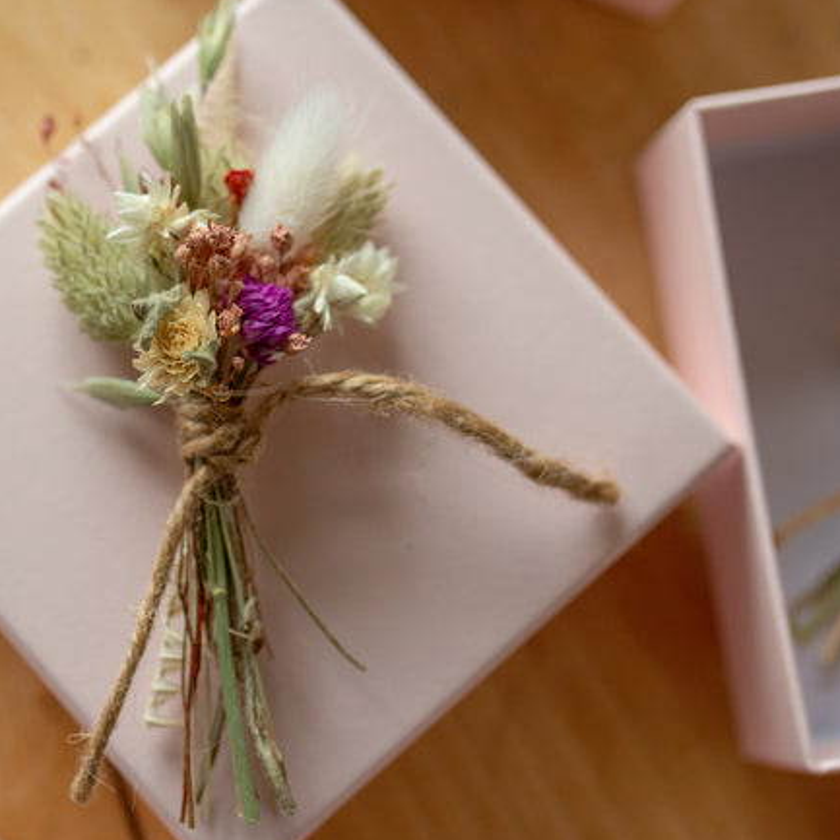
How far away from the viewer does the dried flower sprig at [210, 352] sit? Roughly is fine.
21 cm
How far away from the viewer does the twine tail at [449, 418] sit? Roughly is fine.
23 cm
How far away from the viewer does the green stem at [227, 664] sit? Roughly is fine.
23 cm
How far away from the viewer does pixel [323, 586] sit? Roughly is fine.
24 cm
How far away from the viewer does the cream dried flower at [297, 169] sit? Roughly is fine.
23 cm
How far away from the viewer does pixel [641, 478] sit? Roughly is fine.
25 cm
